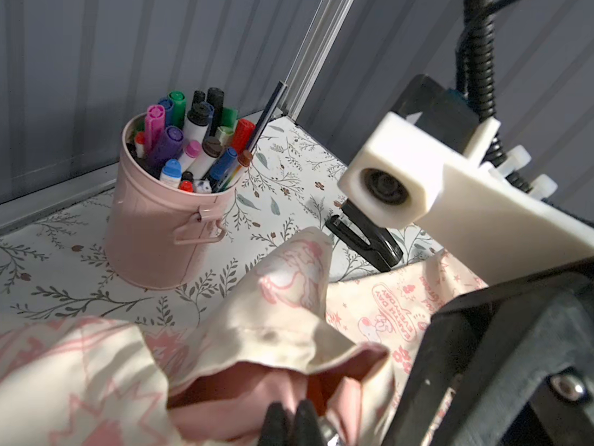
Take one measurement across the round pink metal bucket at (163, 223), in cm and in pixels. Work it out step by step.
Physical size ≈ 8.6 cm
Edge pixels: (113, 196), (223, 214)
Size in pixels = sqrt((223 - 113)^2 + (214 - 196)^2) = 111 px
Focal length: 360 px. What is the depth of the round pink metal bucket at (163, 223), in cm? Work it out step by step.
Depth = focal length * physical size / size in pixels = 360 * 8.6 / 111 = 27.9 cm
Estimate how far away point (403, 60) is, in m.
0.59
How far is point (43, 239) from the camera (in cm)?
30.8
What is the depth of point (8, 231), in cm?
30.7
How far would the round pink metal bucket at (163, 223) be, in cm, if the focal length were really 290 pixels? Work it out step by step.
Depth = focal length * physical size / size in pixels = 290 * 8.6 / 111 = 22.5 cm
